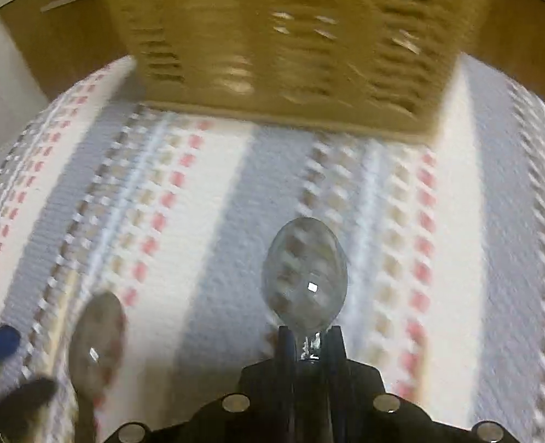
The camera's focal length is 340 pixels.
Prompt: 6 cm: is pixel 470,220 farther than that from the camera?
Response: yes

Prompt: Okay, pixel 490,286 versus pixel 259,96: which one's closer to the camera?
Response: pixel 490,286

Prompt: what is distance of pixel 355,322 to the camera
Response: 12.4 cm

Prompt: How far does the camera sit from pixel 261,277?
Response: 13.7 cm

